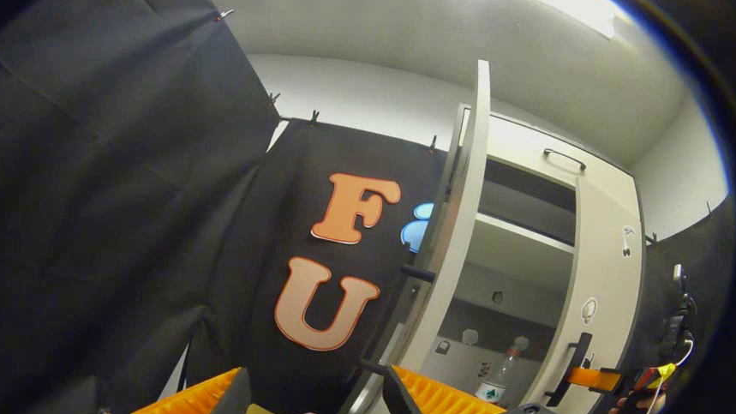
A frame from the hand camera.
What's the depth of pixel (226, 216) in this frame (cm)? 79.4 cm
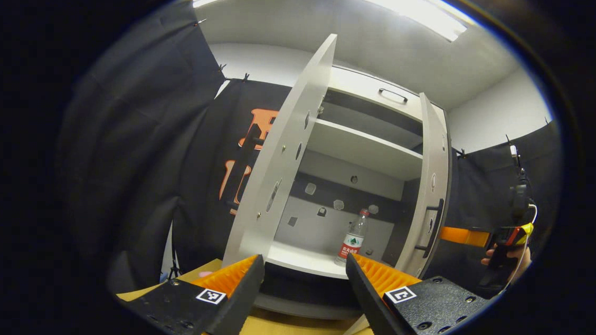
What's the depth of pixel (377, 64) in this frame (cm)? 174.6 cm
